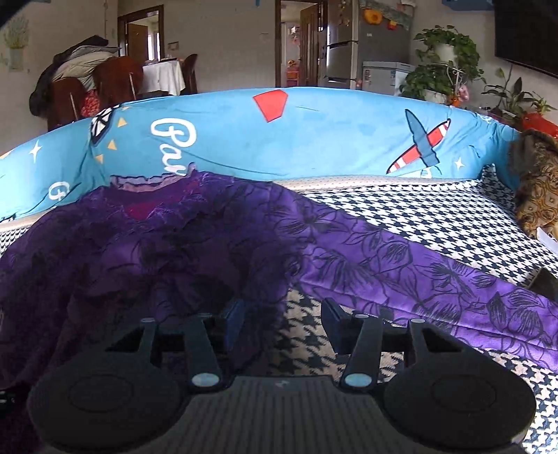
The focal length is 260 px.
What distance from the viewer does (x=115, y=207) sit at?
342mm

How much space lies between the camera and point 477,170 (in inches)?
18.64

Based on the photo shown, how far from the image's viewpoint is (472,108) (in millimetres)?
1142

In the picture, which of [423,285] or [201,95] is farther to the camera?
[201,95]

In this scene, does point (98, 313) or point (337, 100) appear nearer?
point (98, 313)

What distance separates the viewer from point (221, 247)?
28.7 cm

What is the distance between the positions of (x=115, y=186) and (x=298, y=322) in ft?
1.28

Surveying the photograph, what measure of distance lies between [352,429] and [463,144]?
626 millimetres

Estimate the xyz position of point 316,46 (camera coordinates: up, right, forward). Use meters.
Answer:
(3.251, 0.589, 3.409)

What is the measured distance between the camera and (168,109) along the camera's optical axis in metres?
0.38

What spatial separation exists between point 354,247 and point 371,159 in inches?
9.21

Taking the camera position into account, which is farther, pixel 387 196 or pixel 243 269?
pixel 387 196

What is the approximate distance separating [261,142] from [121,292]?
0.32 metres

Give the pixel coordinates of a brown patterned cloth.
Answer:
[537,188]

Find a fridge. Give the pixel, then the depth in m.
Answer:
(352, 42), 1.611 m

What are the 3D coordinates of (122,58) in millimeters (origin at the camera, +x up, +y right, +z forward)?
(1106, -955, 1044)

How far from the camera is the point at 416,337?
0.241 feet

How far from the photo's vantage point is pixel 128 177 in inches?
15.87

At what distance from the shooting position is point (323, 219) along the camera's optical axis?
13.47 inches
